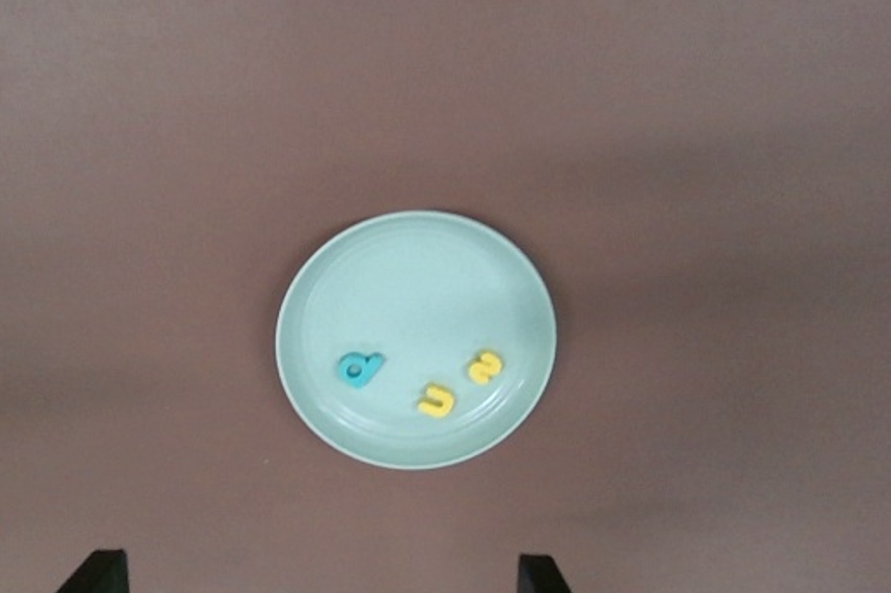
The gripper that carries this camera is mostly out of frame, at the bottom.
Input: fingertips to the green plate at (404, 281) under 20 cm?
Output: nope
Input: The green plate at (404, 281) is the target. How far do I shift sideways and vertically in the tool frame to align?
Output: right: 3.6 cm and up: 5.5 cm
